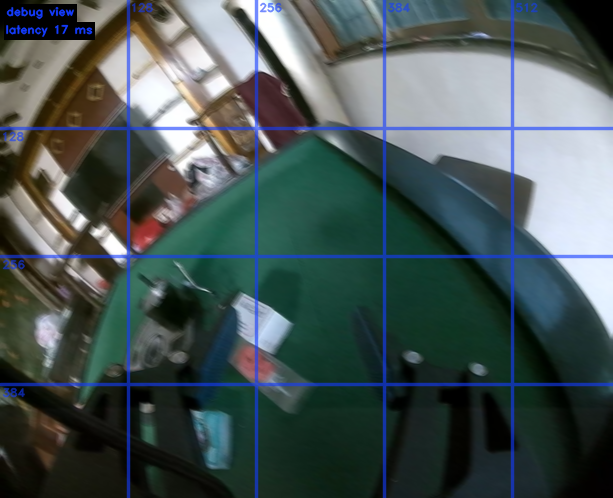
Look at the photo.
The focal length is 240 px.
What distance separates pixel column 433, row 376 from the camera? 2.4 inches.
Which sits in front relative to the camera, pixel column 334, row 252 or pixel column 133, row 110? Pixel column 334, row 252.
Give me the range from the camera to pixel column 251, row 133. 40.1 inches.
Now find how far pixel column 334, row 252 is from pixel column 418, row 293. 3.9 inches.
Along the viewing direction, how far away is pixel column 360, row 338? 3.9 inches.
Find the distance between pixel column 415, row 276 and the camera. 6.8 inches.
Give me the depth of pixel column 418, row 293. 6.4 inches.
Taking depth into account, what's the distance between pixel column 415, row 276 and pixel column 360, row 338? 4.0 inches.
